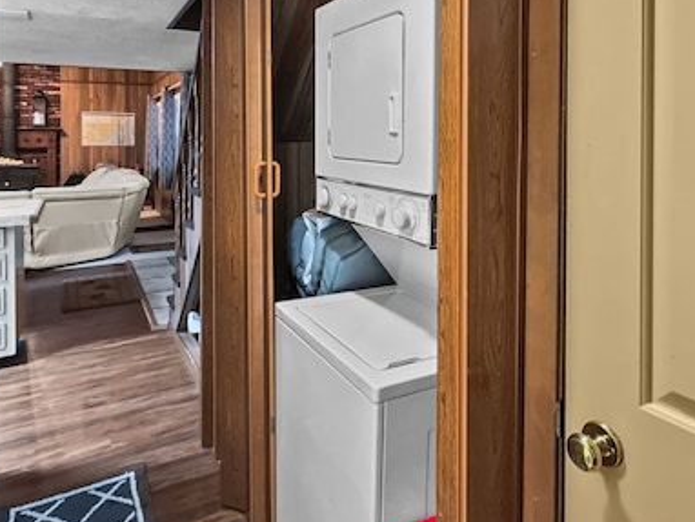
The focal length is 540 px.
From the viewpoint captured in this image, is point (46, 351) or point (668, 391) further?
point (46, 351)

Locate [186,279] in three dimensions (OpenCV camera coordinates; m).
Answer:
(-1.18, 0.11, 3.90)

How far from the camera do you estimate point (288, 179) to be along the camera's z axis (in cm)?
251

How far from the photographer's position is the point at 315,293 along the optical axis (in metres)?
2.11

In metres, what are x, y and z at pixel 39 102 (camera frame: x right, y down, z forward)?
(-5.27, -2.71, 8.67)

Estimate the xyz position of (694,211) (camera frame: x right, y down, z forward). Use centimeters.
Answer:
(43, -7, 68)

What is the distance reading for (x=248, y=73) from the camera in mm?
1816

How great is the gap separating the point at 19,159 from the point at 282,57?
8.31 m

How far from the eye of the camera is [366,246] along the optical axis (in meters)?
2.05

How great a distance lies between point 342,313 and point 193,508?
1116mm

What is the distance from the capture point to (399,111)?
1228mm

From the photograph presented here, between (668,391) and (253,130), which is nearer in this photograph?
(668,391)

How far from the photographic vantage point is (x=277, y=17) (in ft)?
6.68

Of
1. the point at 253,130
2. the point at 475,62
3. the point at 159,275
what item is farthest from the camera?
the point at 159,275

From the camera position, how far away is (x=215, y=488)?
2.35 metres

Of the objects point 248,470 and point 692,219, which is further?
point 248,470

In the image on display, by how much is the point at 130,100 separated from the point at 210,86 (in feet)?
27.1

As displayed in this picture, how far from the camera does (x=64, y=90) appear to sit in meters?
8.86

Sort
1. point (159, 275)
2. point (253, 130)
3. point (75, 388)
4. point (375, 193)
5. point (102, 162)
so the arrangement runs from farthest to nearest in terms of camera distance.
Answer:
point (102, 162) → point (159, 275) → point (75, 388) → point (253, 130) → point (375, 193)

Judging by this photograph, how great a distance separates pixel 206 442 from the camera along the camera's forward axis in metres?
2.62

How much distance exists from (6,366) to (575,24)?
379 centimetres

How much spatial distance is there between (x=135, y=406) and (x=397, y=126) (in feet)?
7.99

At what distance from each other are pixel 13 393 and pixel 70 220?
3.22 meters
